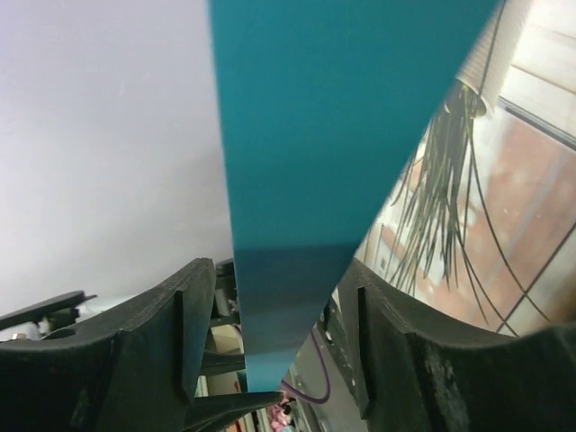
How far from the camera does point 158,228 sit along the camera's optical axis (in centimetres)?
75.8

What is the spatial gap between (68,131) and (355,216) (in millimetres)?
687

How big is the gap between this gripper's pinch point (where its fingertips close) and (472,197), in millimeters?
91

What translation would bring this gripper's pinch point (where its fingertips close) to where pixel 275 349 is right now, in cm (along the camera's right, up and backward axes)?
(-0.1, -4.2, -1.6)

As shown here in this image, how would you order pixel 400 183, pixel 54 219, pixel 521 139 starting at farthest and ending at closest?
pixel 54 219
pixel 400 183
pixel 521 139

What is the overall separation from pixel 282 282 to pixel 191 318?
3.0cm

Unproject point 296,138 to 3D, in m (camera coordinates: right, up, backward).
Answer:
(0.001, 0.014, -0.061)

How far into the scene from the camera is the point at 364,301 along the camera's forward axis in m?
0.096

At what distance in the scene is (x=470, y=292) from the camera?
0.569 ft

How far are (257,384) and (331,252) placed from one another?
176mm

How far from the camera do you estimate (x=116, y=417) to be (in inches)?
2.63

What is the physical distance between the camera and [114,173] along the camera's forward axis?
0.673 m

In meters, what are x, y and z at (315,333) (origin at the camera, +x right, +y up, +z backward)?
(0.040, -0.187, -0.570)

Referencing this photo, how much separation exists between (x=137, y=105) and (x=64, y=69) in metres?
0.118

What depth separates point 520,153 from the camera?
0.415 feet

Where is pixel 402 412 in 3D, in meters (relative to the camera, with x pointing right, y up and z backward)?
(0.022, -0.037, -0.067)

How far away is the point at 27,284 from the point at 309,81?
89.9 centimetres

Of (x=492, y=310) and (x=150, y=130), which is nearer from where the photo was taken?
(x=492, y=310)

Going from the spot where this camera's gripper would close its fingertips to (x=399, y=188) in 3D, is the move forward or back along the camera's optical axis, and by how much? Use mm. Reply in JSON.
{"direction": "forward", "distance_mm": 64}

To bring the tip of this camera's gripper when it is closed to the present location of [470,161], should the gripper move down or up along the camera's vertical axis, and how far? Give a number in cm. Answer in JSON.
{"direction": "up", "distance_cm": 4.4}

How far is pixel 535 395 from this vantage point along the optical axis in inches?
1.35

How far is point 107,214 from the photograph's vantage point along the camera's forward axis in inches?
27.91

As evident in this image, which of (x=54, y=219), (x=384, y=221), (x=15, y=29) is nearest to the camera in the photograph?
(x=384, y=221)

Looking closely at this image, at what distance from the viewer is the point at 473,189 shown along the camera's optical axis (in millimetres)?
154

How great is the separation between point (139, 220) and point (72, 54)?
32.3cm

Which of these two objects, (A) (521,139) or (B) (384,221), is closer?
(A) (521,139)

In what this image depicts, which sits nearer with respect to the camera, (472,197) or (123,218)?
(472,197)
